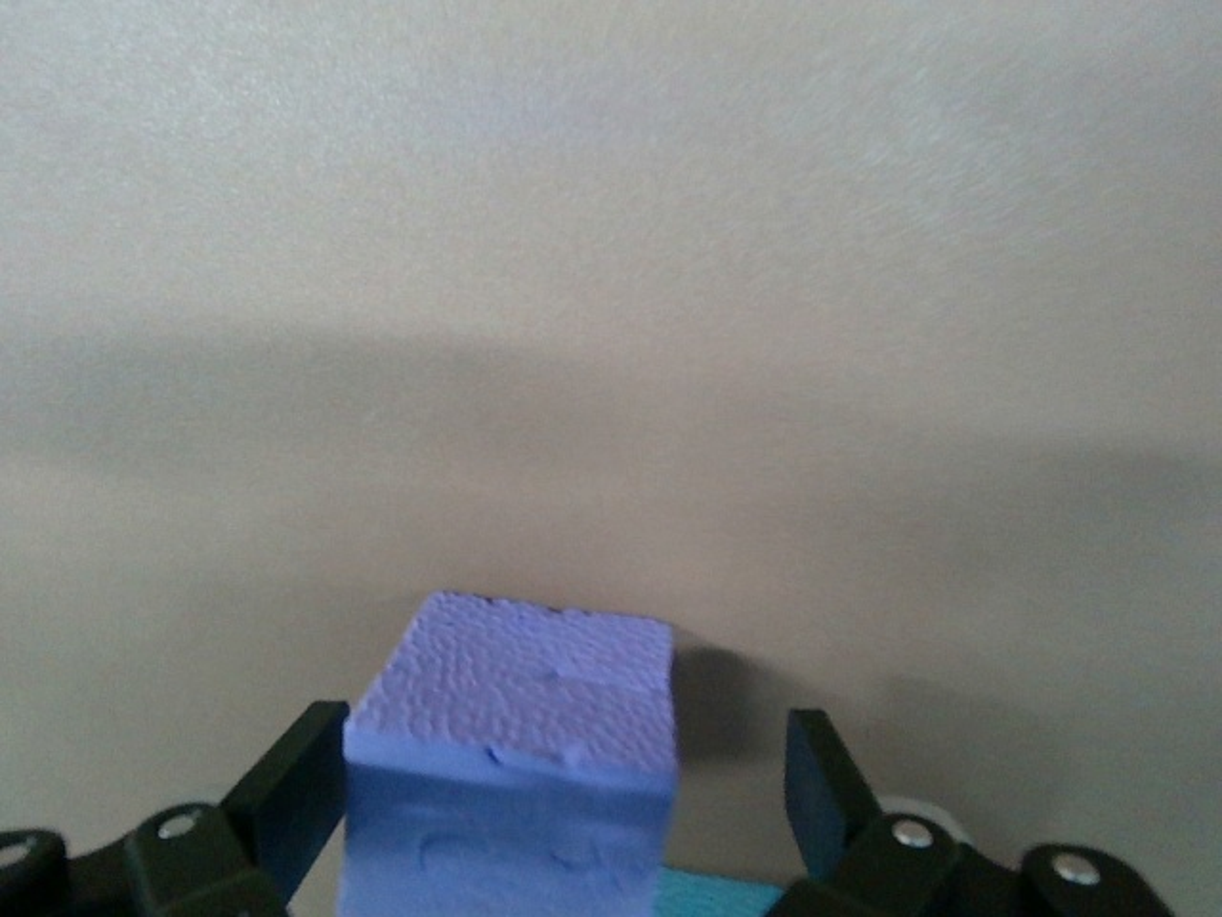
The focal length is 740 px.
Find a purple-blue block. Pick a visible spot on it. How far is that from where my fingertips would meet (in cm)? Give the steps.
Where the fingertips would meet: at (570, 746), depth ≈ 16.4 cm
Purple-blue block: at (510, 755), depth ≈ 11.9 cm
Ahead = object depth − fingertip depth = 11.9 − 16.4 = -4.5 cm
Right of the fingertips ≈ -0.7 cm
Down from the fingertips ≈ -1.6 cm
Distance = √(ahead² + right² + down²) = √((-4.5)² + (-0.7)² + (-1.6)²) = 4.8 cm
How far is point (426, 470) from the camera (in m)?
0.168
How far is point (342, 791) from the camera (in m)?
0.144
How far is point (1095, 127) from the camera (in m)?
0.144
